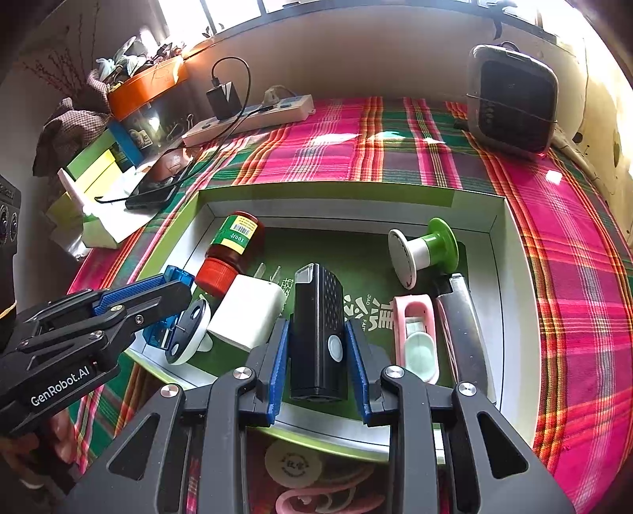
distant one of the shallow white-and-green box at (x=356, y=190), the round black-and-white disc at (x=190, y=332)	the shallow white-and-green box
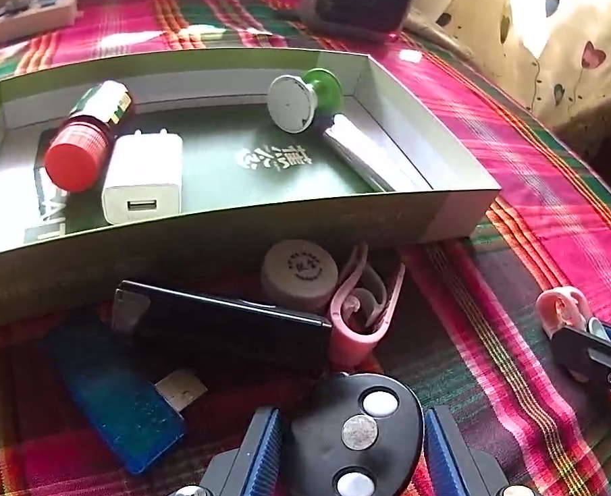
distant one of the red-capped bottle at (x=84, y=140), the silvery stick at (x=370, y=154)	the silvery stick
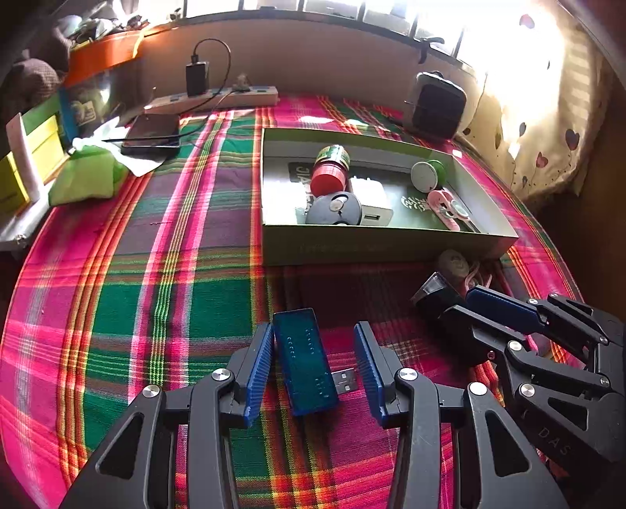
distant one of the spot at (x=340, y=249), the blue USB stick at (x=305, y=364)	the spot at (x=340, y=249)
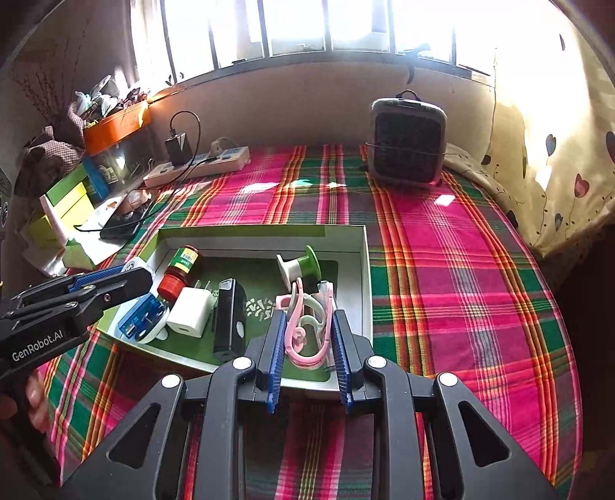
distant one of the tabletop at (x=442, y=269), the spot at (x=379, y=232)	the spot at (x=379, y=232)
